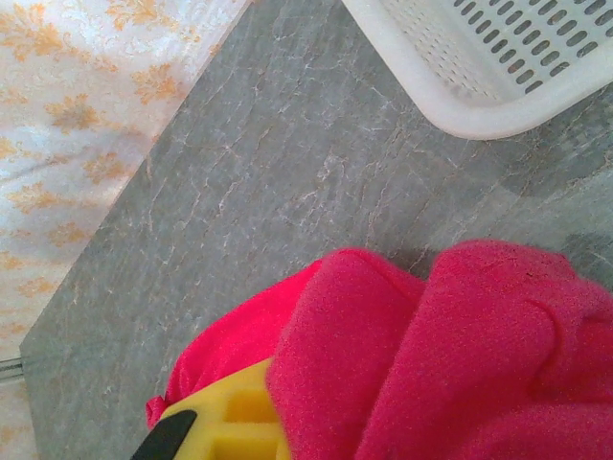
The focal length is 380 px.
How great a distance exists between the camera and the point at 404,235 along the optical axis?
0.931ft

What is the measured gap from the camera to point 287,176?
355mm

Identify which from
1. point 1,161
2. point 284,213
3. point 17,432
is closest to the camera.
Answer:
point 284,213

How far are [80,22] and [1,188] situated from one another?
0.23 meters

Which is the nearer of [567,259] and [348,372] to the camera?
[348,372]

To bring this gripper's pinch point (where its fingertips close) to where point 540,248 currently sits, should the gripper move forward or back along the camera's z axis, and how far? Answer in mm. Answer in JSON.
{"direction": "forward", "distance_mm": 138}

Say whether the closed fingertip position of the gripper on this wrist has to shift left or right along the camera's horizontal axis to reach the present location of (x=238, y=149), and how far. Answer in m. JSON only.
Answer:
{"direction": "left", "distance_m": 0.076}

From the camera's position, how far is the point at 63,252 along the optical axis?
58.4cm

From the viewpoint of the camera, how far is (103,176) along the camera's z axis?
50.3 cm

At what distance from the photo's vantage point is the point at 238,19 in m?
0.41

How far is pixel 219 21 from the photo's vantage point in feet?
1.35

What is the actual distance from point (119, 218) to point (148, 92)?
0.636 ft

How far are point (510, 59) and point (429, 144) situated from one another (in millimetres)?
72

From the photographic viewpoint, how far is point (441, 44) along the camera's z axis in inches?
9.00

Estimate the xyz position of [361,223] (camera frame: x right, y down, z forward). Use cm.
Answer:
(4.2, -0.3, 30.6)

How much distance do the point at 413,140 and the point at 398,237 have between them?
0.243 ft

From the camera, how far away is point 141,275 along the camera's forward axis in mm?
494

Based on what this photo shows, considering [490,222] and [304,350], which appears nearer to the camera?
[304,350]

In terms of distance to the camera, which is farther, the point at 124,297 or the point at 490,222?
the point at 124,297

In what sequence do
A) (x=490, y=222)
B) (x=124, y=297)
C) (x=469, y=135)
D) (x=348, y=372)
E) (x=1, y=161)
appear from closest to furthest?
(x=348, y=372), (x=469, y=135), (x=490, y=222), (x=1, y=161), (x=124, y=297)

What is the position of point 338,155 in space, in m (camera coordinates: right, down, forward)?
(0.024, -0.061, 0.322)

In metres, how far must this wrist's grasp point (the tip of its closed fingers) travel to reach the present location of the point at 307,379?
0.02

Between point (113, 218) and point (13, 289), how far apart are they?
0.745ft

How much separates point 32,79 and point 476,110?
414 millimetres

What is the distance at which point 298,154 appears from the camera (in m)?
0.35

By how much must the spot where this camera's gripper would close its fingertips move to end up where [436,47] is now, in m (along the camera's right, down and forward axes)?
(0.072, -0.139, 0.122)

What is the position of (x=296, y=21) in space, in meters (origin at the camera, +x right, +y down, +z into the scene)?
(-0.014, -0.197, 0.358)
